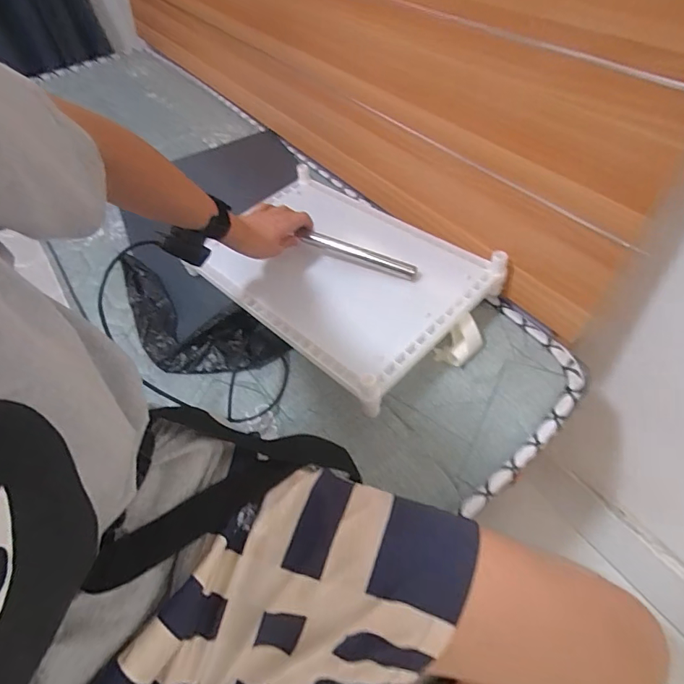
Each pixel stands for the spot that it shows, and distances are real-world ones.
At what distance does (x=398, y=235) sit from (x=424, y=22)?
300 millimetres

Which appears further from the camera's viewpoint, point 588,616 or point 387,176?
point 387,176

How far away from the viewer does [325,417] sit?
615mm

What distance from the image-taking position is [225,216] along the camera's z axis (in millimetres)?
550

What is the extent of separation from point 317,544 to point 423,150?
580 mm

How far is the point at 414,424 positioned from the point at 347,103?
574mm

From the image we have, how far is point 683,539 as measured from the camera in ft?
2.769

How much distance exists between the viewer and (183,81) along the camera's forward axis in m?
1.266

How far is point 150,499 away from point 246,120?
98.3cm

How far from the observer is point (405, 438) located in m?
0.591

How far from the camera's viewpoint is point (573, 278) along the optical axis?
58.7cm

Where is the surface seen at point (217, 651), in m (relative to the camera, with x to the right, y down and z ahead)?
(-0.105, 0.259, 0.401)

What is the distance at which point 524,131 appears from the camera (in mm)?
554

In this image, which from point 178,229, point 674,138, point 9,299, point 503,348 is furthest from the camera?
point 503,348

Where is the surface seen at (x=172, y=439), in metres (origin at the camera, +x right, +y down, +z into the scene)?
(-0.154, 0.088, 0.419)

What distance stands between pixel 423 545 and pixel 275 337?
0.351 metres

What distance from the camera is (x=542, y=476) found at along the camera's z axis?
3.172 feet

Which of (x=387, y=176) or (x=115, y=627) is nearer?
(x=115, y=627)

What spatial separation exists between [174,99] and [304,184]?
2.285ft

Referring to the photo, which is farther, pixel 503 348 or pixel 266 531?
pixel 503 348

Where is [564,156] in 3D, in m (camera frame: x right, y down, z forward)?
(0.263, -0.220, 0.525)

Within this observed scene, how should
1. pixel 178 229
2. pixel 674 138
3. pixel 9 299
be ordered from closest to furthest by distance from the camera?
1. pixel 9 299
2. pixel 674 138
3. pixel 178 229

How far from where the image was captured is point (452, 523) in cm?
43.5
